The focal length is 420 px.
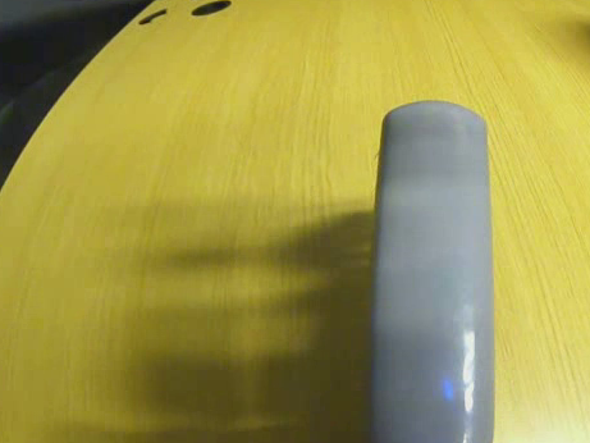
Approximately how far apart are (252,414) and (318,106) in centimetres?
23.9

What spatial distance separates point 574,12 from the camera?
395 millimetres

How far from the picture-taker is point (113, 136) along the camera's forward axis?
322 mm

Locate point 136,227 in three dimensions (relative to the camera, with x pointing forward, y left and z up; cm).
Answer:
(25.5, 10.5, -0.1)

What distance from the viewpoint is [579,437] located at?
0.429ft

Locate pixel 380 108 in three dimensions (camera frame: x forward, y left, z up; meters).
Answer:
(0.291, -0.059, 0.097)

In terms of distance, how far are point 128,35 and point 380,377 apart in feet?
1.858

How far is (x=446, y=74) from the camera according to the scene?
1.022 ft

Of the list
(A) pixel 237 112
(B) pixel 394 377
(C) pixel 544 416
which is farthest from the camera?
(A) pixel 237 112

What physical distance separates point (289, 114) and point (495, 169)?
15.5 centimetres

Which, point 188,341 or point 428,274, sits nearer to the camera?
point 428,274

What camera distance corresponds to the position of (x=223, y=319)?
0.675 ft

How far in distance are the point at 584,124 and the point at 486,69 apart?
0.105 meters

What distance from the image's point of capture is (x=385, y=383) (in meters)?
0.096

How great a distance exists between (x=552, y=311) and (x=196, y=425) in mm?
192

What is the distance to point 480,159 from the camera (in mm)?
119

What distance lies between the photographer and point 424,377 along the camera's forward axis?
92 mm

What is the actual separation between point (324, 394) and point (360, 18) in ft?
1.358

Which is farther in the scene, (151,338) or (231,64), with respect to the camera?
(231,64)

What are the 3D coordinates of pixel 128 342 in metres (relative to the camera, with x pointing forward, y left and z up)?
(0.207, 0.097, -0.070)

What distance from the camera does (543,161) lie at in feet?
0.772

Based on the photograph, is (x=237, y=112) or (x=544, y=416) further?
(x=237, y=112)

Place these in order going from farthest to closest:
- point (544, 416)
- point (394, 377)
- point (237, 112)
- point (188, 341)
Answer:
point (237, 112)
point (188, 341)
point (544, 416)
point (394, 377)
